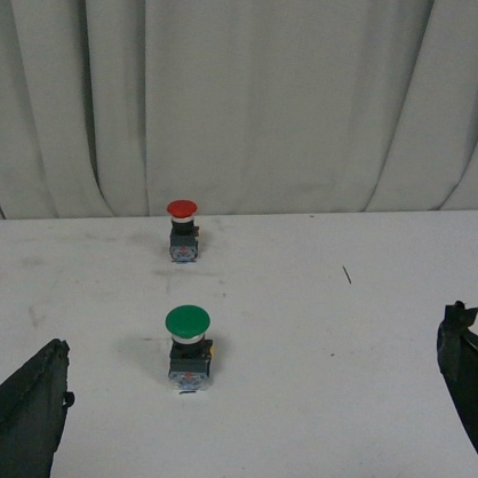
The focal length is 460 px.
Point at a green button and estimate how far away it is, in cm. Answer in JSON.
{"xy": [186, 321], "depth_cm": 38.0}
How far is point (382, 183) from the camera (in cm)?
66.1
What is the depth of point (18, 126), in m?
0.607
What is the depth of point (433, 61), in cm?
55.3
